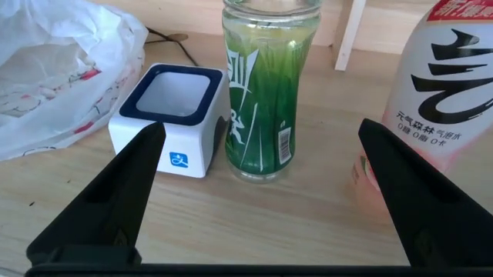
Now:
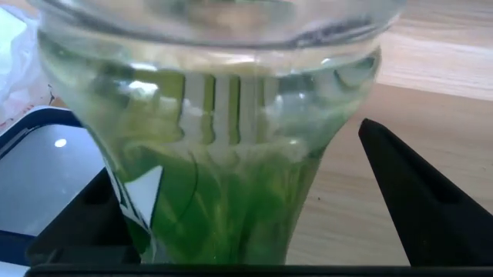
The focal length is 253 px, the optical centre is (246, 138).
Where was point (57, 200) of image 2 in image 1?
[181, 104]
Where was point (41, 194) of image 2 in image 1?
[173, 102]
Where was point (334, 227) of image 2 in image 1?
[330, 136]
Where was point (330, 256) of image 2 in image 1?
[326, 149]
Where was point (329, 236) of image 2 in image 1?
[326, 141]
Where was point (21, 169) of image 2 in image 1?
[159, 93]
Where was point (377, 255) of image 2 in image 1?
[356, 150]
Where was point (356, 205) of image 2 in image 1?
[346, 126]
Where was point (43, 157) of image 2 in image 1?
[167, 87]
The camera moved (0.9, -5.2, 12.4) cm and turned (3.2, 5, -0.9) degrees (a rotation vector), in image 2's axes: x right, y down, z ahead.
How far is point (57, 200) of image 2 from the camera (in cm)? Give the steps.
Match in image 1: (181, 104)
Lens distortion: small
Without the rotation = (181, 104) rotated by (-3.2, -5, 0.9) degrees = (158, 116)
Disparity in x = 158 - 57 = 101 px
Pixels from centre = 158 - 246 = -88 px
Depth = (focal length * move right - pixels from centre * move ahead) / disparity = (253 * 0.9 - (-88) * 12.4) / 101 = (227.7 - (-1091.2)) / 101 = 1318.9 / 101 = 13.1 cm
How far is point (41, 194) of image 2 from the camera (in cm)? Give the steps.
Match in image 1: (173, 102)
Lens distortion: small
Without the rotation = (173, 102) rotated by (-3.2, -5, 0.9) degrees = (149, 114)
Disparity in x = 149 - 41 = 108 px
Pixels from centre = 149 - 246 = -97 px
Depth = (focal length * move right - pixels from centre * move ahead) / disparity = (253 * 0.9 - (-97) * 12.4) / 108 = (227.7 - (-1202.8)) / 108 = 1430.5 / 108 = 13.2 cm
